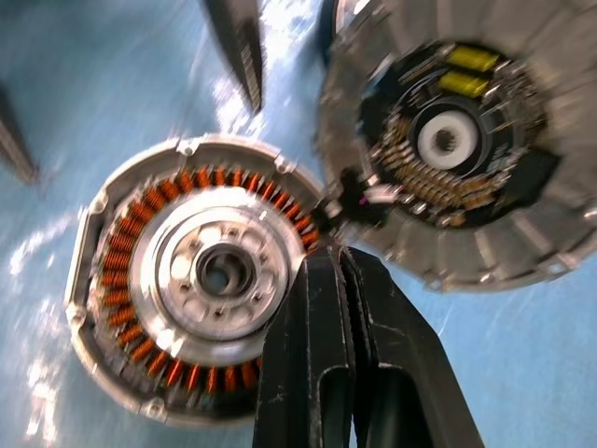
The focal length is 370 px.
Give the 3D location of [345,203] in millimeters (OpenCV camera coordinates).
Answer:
(18, -7, 127)

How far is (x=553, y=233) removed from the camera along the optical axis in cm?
8.9

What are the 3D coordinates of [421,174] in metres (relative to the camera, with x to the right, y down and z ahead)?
(0.039, -0.016, 0.111)

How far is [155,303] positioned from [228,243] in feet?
0.101

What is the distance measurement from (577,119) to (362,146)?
0.184ft

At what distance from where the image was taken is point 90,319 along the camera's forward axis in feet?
0.386

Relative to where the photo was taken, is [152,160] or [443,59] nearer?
[443,59]

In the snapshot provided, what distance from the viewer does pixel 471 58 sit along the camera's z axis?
0.094m

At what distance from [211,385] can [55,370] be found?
0.060 m

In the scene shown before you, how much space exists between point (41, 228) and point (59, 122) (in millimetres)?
43

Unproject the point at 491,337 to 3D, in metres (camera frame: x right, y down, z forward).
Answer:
(0.112, 0.063, 0.207)

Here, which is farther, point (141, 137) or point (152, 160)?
point (141, 137)

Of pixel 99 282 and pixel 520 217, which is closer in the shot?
pixel 520 217

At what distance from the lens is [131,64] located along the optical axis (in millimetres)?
159

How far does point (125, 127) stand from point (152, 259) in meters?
0.065

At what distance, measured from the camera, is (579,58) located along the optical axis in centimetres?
7.9

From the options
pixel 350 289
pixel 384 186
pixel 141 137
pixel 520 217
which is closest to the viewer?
pixel 350 289

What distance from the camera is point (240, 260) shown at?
0.129 meters

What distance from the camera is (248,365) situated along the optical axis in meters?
0.122

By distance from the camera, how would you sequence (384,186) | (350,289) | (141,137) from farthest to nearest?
(141,137) → (384,186) → (350,289)

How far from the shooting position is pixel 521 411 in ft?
0.675

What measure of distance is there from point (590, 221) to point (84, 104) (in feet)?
0.570

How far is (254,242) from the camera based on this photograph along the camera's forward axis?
12.8 centimetres
